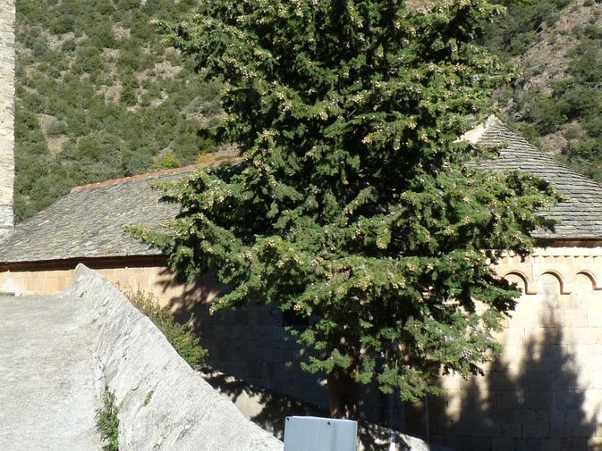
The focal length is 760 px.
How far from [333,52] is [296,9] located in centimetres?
77

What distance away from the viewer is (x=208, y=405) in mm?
5430

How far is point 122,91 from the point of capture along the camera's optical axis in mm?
58967

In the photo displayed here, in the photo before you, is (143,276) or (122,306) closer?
(122,306)

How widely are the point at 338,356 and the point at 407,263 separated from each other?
5.35 ft

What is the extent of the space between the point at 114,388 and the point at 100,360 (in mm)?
1170

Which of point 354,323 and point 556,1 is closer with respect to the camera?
point 354,323

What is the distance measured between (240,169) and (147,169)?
3697 centimetres

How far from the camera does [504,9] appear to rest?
30.8ft

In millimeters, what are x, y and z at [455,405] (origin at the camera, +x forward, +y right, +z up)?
(13492, 2612, -3051)

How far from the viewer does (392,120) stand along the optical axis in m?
8.95

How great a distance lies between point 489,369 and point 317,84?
253 inches

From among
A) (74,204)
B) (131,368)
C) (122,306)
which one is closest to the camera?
(131,368)

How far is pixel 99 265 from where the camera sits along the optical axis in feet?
57.5

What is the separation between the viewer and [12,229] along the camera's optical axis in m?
22.7

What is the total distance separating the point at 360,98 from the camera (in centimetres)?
875

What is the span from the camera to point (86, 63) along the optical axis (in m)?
60.0

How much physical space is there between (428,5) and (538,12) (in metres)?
55.3

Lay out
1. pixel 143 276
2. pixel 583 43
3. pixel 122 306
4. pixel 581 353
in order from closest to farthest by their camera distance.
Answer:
pixel 122 306 → pixel 581 353 → pixel 143 276 → pixel 583 43

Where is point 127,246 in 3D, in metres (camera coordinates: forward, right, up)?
(16.90, -3.90, -0.48)

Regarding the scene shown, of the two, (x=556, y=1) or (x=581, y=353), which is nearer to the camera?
(x=581, y=353)

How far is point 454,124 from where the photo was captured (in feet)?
29.8

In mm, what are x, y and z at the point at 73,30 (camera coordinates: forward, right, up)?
(64305, -19793, 16983)
